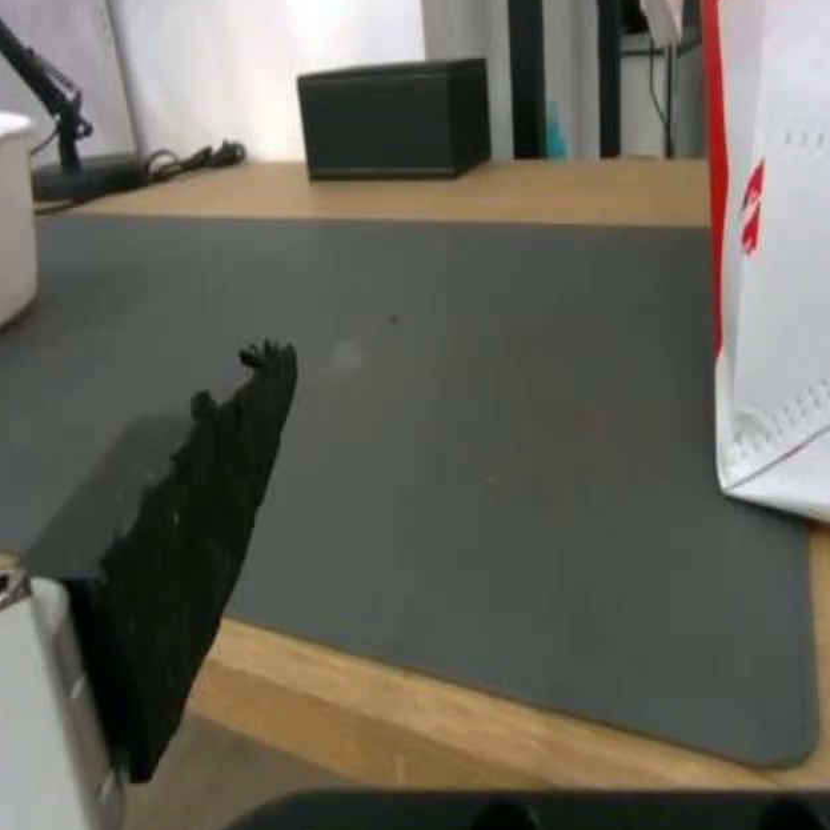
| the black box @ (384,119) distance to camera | 75.5 centimetres |
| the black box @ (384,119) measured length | 22.7 centimetres |
